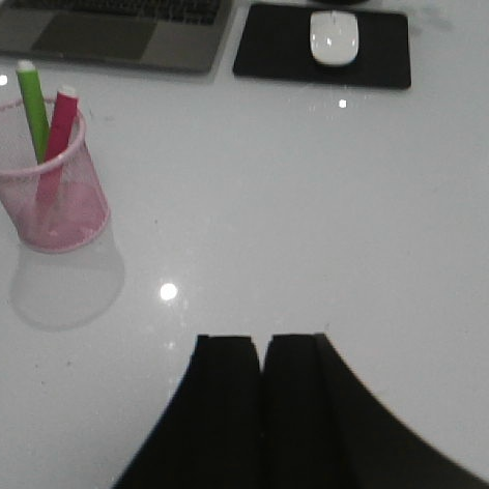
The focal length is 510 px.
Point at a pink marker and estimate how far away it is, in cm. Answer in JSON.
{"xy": [64, 113], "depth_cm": 40.1}
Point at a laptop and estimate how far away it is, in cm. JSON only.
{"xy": [170, 35], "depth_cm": 64.5}
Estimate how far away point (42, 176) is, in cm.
38.7
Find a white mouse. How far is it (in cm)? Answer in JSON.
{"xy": [334, 28], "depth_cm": 62.6}
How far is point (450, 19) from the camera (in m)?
0.69
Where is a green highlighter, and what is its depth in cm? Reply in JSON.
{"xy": [27, 75], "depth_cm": 39.9}
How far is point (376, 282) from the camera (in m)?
0.43
